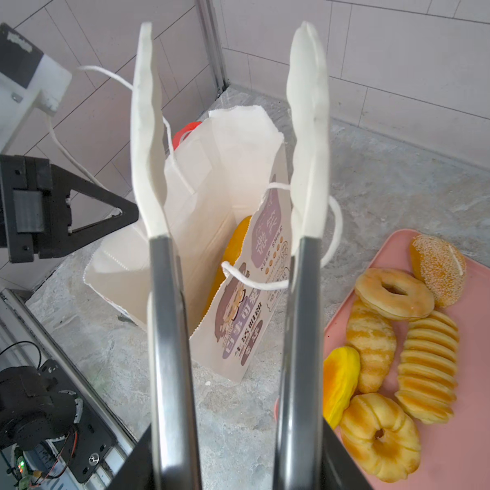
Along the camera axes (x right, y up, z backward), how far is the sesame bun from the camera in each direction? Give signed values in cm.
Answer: (29.4, -1.0, -40.0)
